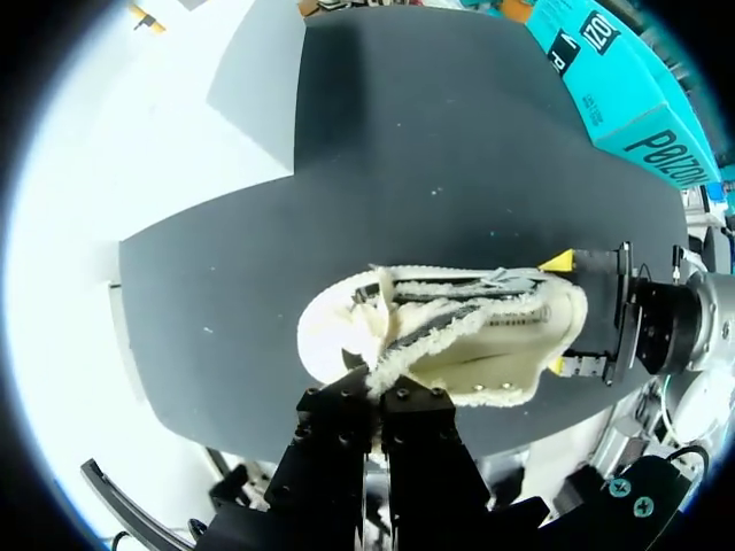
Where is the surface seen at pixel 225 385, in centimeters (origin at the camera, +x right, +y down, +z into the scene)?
(-18.9, 13.2, 24.7)

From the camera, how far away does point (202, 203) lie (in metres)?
0.23

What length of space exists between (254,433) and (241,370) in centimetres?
10.0

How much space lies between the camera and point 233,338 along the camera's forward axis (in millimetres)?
240

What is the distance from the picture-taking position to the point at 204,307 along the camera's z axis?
0.24 m

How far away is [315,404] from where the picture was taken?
7.9cm

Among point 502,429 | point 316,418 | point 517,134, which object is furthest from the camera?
point 502,429

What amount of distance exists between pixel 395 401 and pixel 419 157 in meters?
0.21

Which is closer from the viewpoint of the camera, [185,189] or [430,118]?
[430,118]

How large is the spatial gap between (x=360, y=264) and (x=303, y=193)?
9.1 cm

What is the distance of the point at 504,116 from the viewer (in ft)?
0.65

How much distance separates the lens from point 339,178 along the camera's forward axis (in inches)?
8.57

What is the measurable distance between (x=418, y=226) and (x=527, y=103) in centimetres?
22.5

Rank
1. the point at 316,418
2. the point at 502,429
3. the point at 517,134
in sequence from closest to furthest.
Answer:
1. the point at 316,418
2. the point at 517,134
3. the point at 502,429

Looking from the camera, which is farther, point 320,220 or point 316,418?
point 320,220

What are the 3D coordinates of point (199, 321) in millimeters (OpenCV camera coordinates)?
(-218, 50, 243)

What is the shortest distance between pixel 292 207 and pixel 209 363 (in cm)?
22.2

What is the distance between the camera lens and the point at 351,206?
0.22 metres

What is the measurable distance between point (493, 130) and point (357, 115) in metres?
0.15

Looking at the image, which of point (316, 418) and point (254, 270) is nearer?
point (316, 418)

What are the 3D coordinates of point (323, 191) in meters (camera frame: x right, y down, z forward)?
(-0.049, -0.087, 0.220)

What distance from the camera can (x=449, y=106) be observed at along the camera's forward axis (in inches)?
7.96

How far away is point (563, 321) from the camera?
0.583 feet
